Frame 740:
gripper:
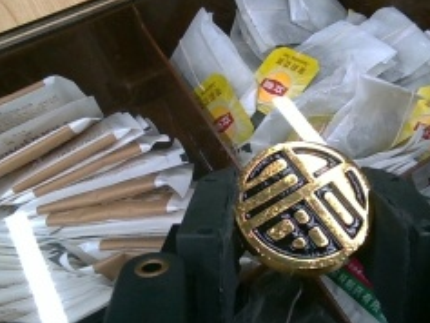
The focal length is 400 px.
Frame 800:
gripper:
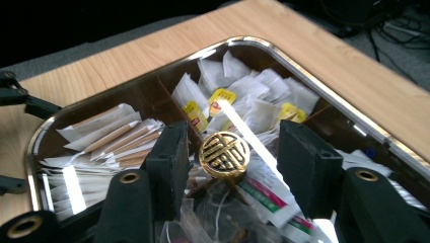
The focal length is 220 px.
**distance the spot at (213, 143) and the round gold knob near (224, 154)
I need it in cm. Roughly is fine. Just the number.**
1

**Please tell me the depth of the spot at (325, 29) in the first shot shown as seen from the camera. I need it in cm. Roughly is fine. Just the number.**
18

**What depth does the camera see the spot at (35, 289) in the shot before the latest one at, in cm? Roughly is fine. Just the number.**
13

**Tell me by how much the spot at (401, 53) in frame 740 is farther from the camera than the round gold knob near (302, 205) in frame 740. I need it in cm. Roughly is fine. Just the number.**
8

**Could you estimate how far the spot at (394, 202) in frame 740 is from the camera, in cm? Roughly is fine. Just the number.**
8

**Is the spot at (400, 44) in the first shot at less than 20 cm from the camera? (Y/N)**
Y

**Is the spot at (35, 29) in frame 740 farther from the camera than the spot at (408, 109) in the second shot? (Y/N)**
N

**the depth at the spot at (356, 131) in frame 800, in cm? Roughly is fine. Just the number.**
20

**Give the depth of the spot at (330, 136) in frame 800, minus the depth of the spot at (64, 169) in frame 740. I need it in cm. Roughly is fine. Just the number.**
6

